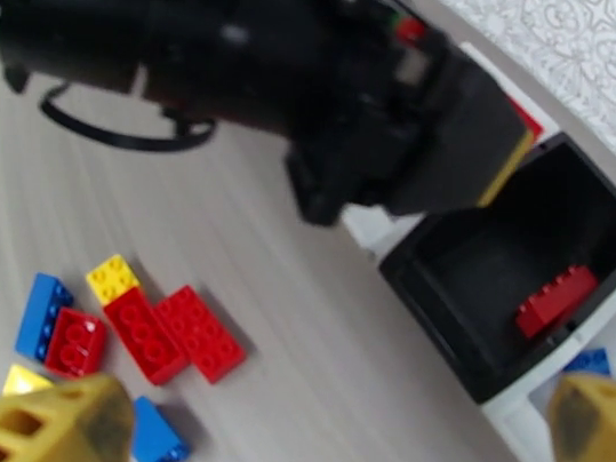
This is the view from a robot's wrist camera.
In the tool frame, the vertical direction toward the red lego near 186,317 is down.
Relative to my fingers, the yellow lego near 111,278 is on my left.
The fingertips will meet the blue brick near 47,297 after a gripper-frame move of 212 millimeters left, 118 millimeters down and 150 millimeters forward.
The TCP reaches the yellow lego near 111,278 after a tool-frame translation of 170 millimeters left, 121 millimeters down and 181 millimeters forward.
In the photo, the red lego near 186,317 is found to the left of the gripper.
